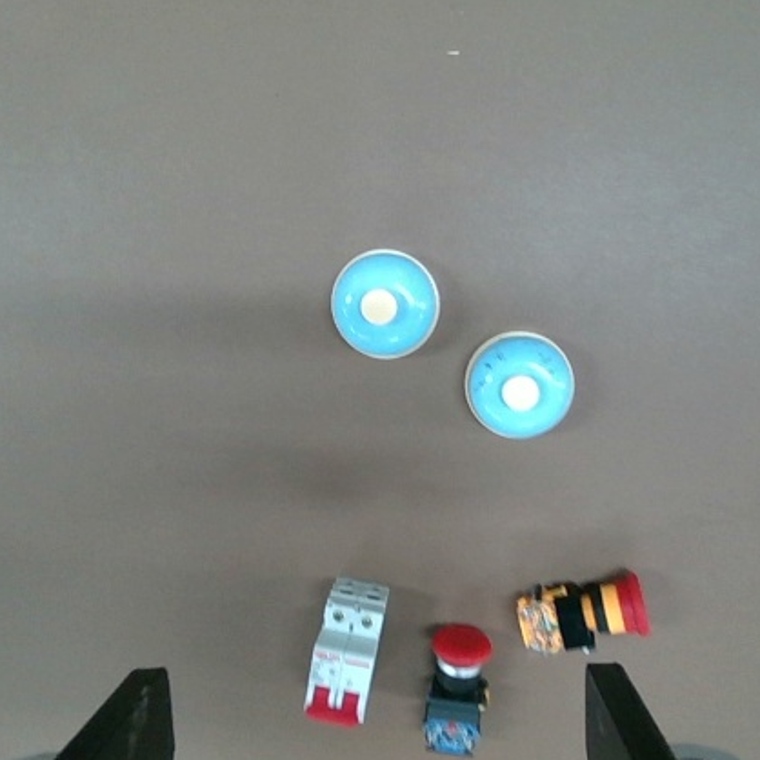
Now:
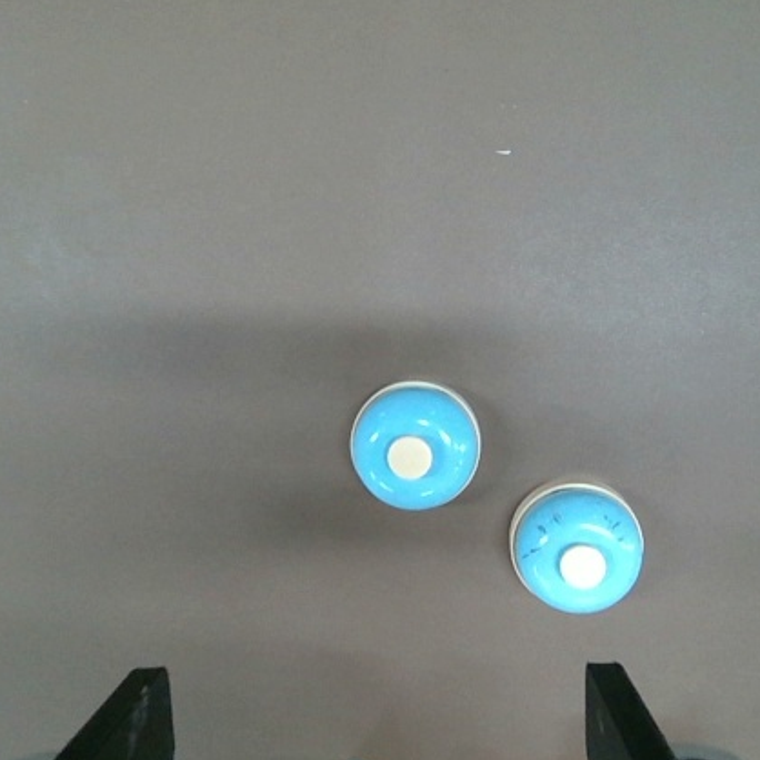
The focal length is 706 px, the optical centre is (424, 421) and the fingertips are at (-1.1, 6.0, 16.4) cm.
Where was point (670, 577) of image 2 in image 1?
[595, 407]
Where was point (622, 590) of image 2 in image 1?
[555, 417]
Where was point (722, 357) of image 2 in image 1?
[637, 223]
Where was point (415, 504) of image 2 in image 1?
[385, 351]
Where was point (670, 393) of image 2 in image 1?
[594, 256]
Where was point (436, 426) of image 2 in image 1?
[400, 281]
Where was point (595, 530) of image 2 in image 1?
[531, 365]
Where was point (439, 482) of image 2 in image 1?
[404, 330]
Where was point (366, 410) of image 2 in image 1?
[344, 272]
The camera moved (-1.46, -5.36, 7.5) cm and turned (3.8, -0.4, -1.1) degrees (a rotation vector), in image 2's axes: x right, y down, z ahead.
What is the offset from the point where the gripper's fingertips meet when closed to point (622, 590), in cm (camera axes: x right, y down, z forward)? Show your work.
Match in image 1: (555, 417)
Lens distortion: small
Corrected for the turn = (555, 417) rotated by (-3.8, 0.4, 1.1) degrees = (560, 466)
Shift in y = 466 − 590 = -124 px
Pixels from centre = 466 − 421 = 45 px
Depth = (focal length × move down − pixels from centre × move ahead) ÷ shift = (706 × (-5.36) − 45 × 7.5) ÷ (-124) = (-3784.16 − 337.5) ÷ (-124) = -4121.66 ÷ (-124) = 33.2 cm
Right of the camera = (x − centre x) × depth ÷ focal length = (622 − 424) × 33.2 ÷ 706 = 9.3 cm
Down from the camera = (y − centre y) × depth ÷ focal length = (590 − 421) × 33.2 ÷ 706 = 7.9 cm
From the fingertips = (right, down, depth) − fingertips = (9.3, 7.9, 33.2) − (-1.1, 6.0, 16.4) = (10.4, 1.9, 16.8) cm
Is that point where the fingertips would close? no
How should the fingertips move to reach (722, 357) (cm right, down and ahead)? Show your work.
Match in image 1: (637, 223)
Lens distortion: small
Corrected for the turn = (637, 223) rotated by (-3.8, 0.4, 1.1) degrees = (642, 276)
Shift in y = 276 − 357 = -81 px
Pixels from centre = 276 − 421 = -145 px
Depth = (focal length × move down − pixels from centre × move ahead) ÷ shift = (706 × (-5.36) − (-145) × 7.5) ÷ (-81) = (-3784.16 − (-1087.5)) ÷ (-81) = -2696.66 ÷ (-81) = 33.3 cm
Right of the camera = (x − centre x) × depth ÷ focal length = (722 − 424) × 33.3 ÷ 706 = 14.1 cm
Down from the camera = (y − centre y) × depth ÷ focal length = (357 − 421) × 33.3 ÷ 706 = -3.0 cm
From the fingertips = (right, down, depth) − fingertips = (14.1, -3.0, 33.3) − (-1.1, 6.0, 16.4) = (15.2, -9.0, 16.9) cm
Is that point where the fingertips would close? no
